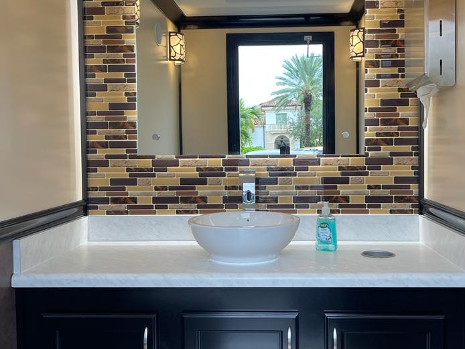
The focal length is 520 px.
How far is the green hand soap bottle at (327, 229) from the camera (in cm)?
226.6
